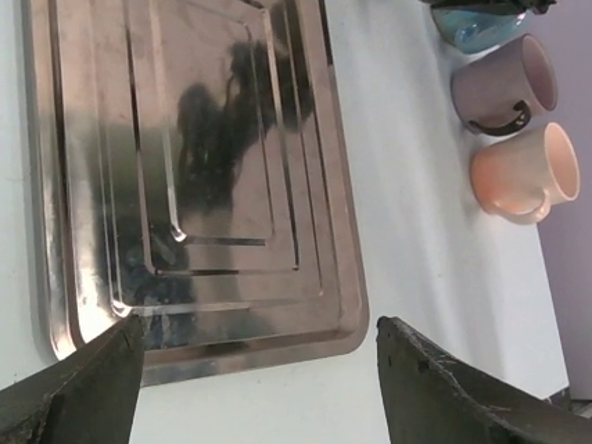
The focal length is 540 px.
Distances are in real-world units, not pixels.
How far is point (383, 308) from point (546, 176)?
0.800ft

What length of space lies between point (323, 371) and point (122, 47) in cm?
26.4

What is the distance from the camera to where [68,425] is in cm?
8.9

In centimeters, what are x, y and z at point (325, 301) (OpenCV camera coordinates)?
(2.2, 6.2, 41.9)

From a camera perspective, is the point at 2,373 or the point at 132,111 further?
the point at 132,111

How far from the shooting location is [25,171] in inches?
11.04

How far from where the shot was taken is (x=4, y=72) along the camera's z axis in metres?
0.287

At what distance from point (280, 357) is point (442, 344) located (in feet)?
0.723

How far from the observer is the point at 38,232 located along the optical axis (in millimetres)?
274

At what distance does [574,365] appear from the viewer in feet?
2.565

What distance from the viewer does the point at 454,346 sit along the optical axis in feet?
1.760

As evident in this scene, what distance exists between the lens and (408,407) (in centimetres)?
11.6

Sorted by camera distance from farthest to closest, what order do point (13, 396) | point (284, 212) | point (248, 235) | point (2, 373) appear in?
1. point (284, 212)
2. point (248, 235)
3. point (2, 373)
4. point (13, 396)

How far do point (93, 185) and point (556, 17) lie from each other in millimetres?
746

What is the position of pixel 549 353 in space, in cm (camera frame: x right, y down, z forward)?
(32.1, 16.6, 68.9)

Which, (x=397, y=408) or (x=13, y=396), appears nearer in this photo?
(x=13, y=396)

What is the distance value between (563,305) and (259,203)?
0.589m

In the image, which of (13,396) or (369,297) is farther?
(369,297)

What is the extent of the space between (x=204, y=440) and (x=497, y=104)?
0.484 meters

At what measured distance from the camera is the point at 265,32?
0.447m

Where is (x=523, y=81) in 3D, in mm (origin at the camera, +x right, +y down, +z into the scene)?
(239, -147, 595)

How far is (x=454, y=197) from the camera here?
0.602 m

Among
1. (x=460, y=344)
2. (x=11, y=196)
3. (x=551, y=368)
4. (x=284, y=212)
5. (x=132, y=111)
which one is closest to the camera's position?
(x=11, y=196)
